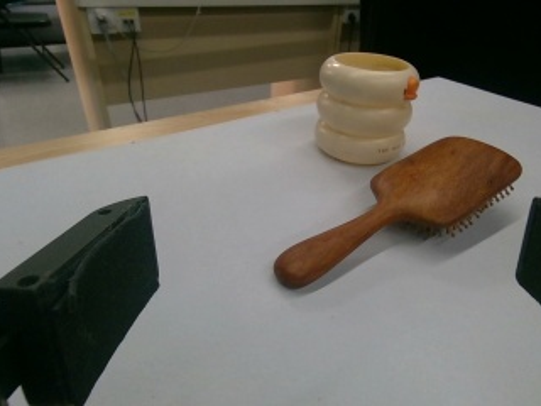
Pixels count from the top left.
- From the camera's point of view, which is nearer: the spot at pixel [313, 329] or the spot at pixel [39, 205]?
= spot at pixel [313, 329]
- The spot at pixel [335, 307] or the spot at pixel [470, 122], which one's closer?
= spot at pixel [335, 307]
- Compared with the spot at pixel [288, 65], is the spot at pixel [269, 332] farther from the camera? (yes/no)
= No.
- What's the distance to the spot at pixel [381, 242] from the camera position? (in cm) Leave out the unit.
= 28.8
